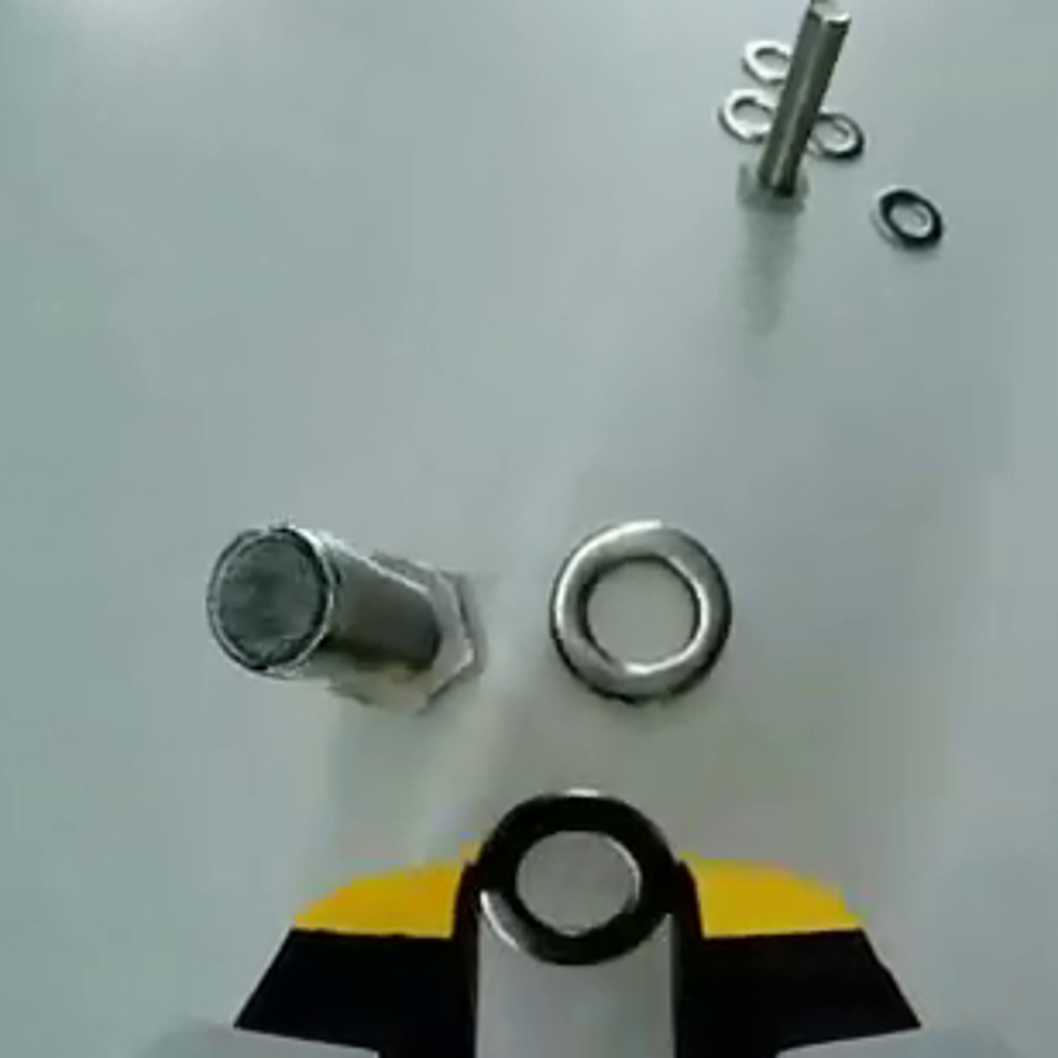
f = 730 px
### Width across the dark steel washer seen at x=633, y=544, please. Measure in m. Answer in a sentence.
The estimated width of the dark steel washer seen at x=633, y=544 is 0.036 m.

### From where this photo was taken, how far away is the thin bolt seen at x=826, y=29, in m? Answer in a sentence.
From where the picture was taken, the thin bolt seen at x=826, y=29 is about 0.107 m away.

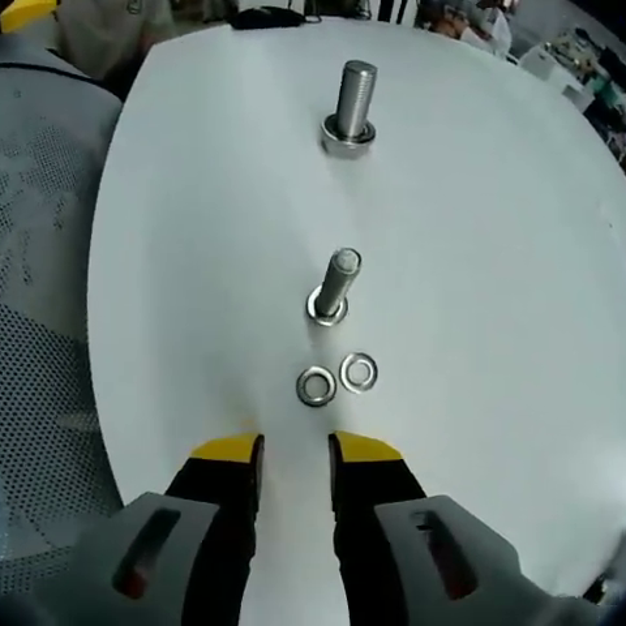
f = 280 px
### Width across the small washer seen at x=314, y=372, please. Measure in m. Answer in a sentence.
The estimated width of the small washer seen at x=314, y=372 is 0.019 m.

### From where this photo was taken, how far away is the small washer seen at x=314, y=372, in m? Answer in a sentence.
From where the picture was taken, the small washer seen at x=314, y=372 is about 0.130 m away.

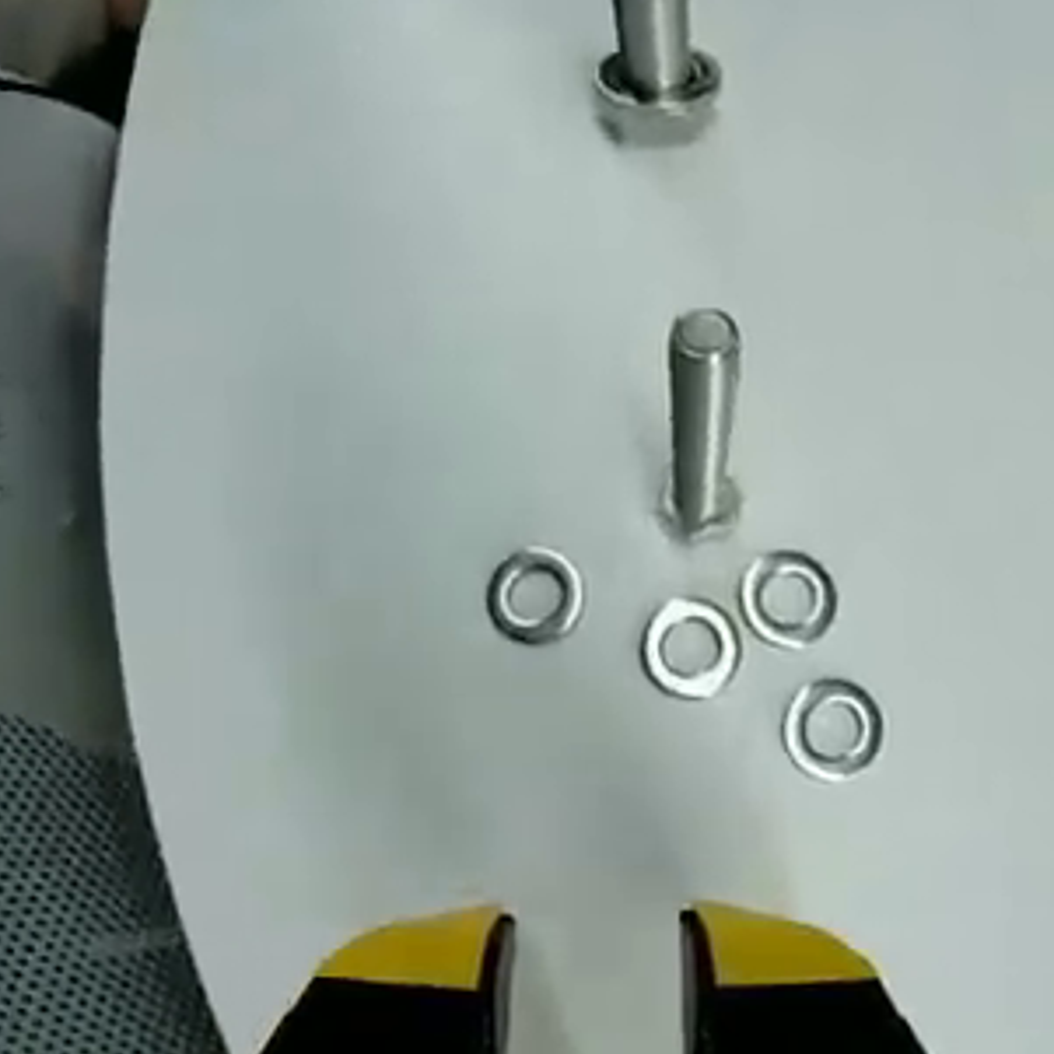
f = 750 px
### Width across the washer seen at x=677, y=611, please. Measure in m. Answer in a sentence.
The estimated width of the washer seen at x=677, y=611 is 0.019 m.

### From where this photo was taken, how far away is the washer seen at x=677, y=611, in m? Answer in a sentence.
From where the picture was taken, the washer seen at x=677, y=611 is about 0.148 m away.

